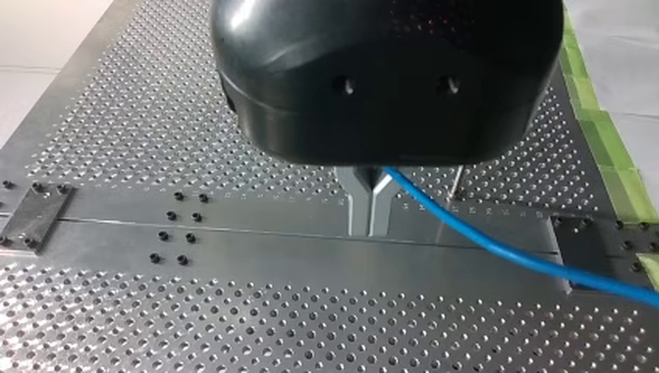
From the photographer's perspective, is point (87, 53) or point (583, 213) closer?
point (583, 213)

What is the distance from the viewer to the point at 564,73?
76.4 cm

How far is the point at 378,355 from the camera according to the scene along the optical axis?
1.488 ft

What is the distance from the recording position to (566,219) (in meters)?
0.561

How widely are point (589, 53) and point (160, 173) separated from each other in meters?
0.723

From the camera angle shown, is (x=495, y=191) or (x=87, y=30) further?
(x=87, y=30)

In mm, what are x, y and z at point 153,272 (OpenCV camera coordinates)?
(-194, 76, 507)

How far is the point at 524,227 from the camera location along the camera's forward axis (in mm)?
558

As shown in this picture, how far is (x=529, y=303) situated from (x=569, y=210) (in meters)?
0.152

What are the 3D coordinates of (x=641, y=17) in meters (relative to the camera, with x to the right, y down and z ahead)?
(0.592, -0.355, 0.912)

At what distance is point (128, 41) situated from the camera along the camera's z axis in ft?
2.606

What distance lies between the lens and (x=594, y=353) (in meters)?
0.459

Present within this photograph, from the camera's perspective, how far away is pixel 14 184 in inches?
22.94

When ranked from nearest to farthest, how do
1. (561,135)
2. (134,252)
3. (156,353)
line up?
(156,353)
(134,252)
(561,135)

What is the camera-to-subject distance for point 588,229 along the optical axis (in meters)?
0.554

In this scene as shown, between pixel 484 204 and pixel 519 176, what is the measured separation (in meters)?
0.074

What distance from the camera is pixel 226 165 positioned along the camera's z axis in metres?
0.614

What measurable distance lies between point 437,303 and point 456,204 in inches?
5.60

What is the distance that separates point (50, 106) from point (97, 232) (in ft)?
0.858

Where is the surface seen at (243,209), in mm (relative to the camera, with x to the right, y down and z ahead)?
(-110, 9, 567)

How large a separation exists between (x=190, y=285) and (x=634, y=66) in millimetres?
796

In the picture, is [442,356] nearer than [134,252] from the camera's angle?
Yes

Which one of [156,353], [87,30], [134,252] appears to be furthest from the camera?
[87,30]
